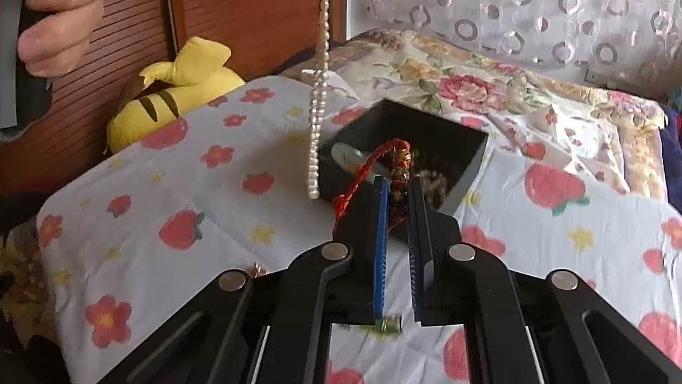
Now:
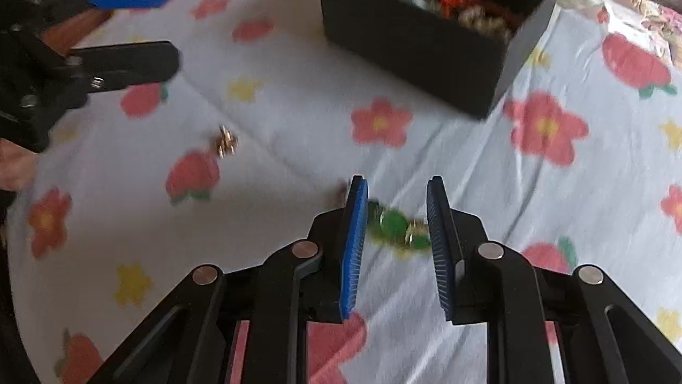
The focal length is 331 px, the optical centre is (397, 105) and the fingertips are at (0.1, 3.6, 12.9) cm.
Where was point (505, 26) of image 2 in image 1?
[442, 184]
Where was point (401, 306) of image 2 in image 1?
[383, 365]
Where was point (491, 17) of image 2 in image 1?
[433, 178]
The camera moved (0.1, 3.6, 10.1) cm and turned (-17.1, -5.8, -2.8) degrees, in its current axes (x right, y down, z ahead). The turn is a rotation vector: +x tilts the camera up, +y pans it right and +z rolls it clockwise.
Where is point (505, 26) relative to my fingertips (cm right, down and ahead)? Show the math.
In image 1: (442, 184)
Lens distortion: too large to triangulate
Estimated depth: about 19.9 cm
Right of the camera: about 6.9 cm
Down from the camera: about -5.1 cm
Offset = (right, down, depth) - fingertips = (6.9, -5.1, 19.9) - (0.1, 3.6, 12.9) = (6.8, -8.7, 7.0) cm
Between the fingers? no
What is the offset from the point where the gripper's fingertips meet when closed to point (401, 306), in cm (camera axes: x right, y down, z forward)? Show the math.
In image 1: (383, 365)
Lens distortion: too large to triangulate
Estimated depth: about 11.6 cm
Right of the camera: about 0.2 cm
Down from the camera: about 8.1 cm
Offset = (right, down, depth) - fingertips = (0.2, 8.1, 11.6) - (0.1, 3.6, 12.9) = (0.1, 4.5, -1.3) cm
Between the fingers? no
